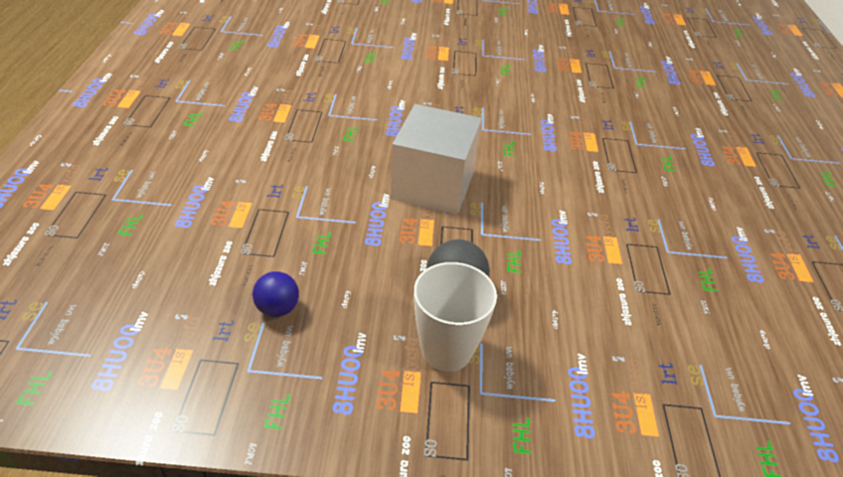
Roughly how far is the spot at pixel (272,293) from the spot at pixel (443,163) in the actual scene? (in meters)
0.215 m

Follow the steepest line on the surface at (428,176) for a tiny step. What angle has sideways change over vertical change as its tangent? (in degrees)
0°

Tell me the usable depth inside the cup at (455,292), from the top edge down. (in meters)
0.071 m

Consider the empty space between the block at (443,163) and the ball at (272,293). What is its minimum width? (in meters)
0.164 m

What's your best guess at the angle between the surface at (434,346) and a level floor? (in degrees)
81°

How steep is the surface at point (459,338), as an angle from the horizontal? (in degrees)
84°

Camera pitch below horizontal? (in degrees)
43°

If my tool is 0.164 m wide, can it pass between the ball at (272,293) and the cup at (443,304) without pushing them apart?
No

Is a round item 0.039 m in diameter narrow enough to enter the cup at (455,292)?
Yes

